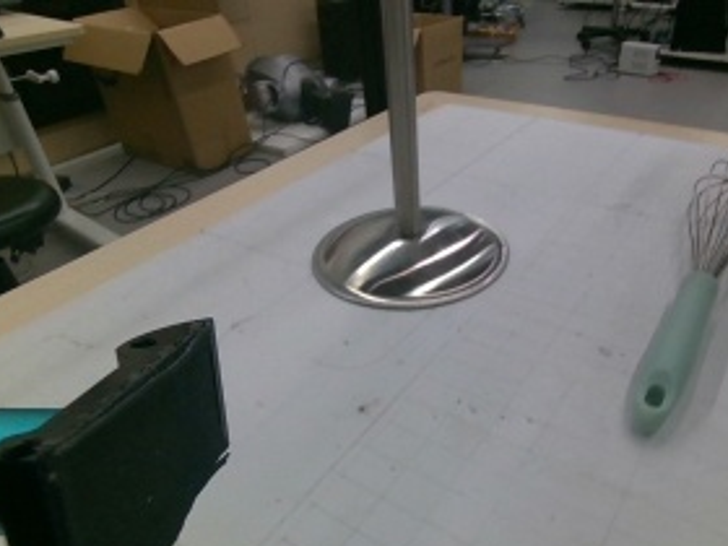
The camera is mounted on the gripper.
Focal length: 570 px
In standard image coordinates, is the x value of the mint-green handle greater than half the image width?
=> Yes.
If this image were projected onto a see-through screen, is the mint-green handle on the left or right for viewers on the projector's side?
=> Right.
